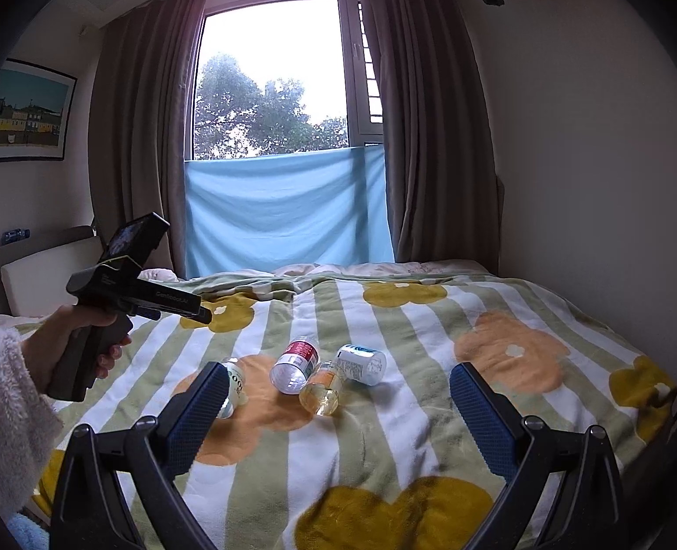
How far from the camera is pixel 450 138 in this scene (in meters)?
0.995

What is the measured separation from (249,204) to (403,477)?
49.17 inches

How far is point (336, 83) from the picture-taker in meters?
1.154

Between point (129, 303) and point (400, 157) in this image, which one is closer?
point (129, 303)

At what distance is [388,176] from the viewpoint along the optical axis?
1.138 metres

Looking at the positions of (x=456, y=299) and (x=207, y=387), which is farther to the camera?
(x=456, y=299)

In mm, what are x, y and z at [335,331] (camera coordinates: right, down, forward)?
(-6, 132, 616)

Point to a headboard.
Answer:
(44, 271)

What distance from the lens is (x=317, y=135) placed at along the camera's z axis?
1237 mm

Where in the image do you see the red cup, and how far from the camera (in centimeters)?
(296, 365), 40.6 centimeters

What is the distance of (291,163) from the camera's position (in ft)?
4.001

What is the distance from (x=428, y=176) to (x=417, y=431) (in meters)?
1.037

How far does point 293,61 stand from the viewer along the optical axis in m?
1.096

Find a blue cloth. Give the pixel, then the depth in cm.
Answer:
(285, 210), 126.3 cm

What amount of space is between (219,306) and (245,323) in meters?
0.147

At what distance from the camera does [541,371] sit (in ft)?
1.223

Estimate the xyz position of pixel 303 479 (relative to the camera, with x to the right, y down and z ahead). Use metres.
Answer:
(-0.043, 0.254, 0.262)

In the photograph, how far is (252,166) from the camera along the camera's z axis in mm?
1195

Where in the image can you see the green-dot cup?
(234, 385)

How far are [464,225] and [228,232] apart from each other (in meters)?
1.125

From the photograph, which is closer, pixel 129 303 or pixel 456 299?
pixel 129 303

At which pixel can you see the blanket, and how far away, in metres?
(425, 420), 0.339 metres
